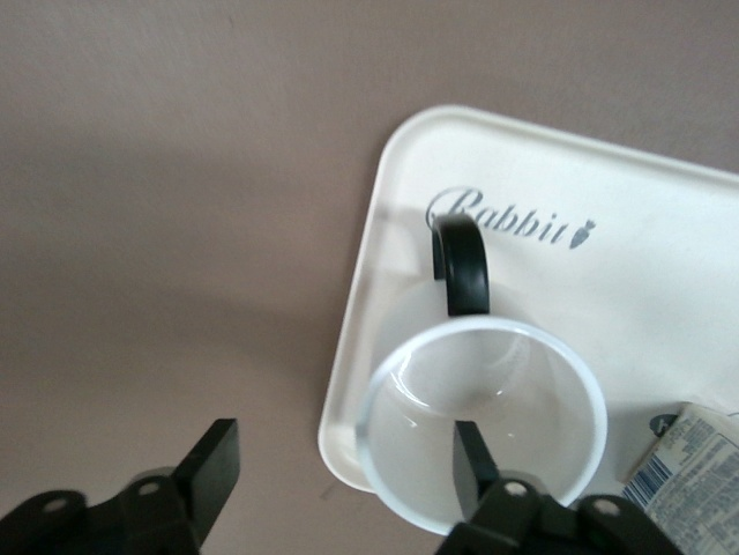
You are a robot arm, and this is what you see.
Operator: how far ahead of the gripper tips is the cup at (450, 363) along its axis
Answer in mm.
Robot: Looks like 89mm.
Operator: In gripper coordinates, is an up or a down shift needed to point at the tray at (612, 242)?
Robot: Go up.
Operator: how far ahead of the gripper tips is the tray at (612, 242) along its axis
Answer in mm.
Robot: Looks like 75mm.
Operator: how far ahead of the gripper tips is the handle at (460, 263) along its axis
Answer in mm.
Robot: Looks like 7mm.
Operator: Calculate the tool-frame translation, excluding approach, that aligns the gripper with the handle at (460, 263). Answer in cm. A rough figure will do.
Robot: It's 4cm to the right and 7cm up.
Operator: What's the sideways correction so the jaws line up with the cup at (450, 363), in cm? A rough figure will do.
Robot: Just about 5cm to the right.
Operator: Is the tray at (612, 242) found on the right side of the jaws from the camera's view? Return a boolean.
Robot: true
